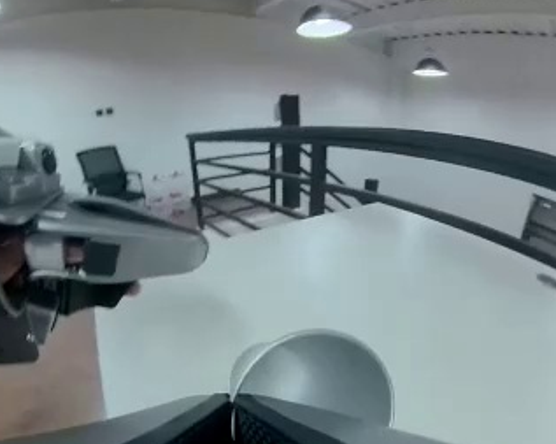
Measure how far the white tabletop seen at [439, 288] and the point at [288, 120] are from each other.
2.634 m
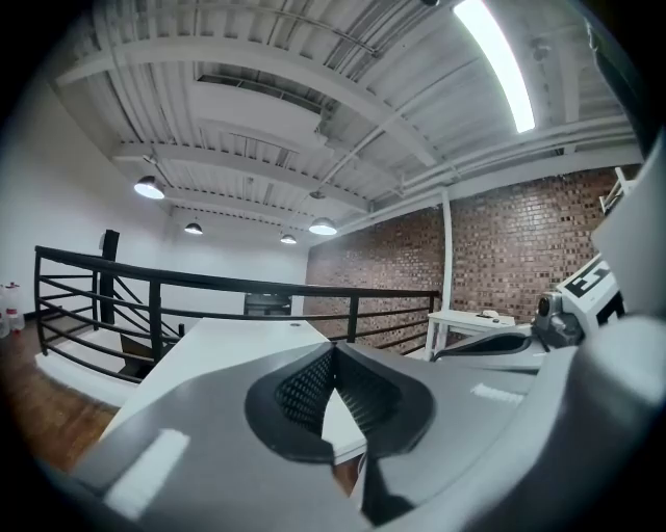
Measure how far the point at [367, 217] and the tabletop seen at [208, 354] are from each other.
3.647 m
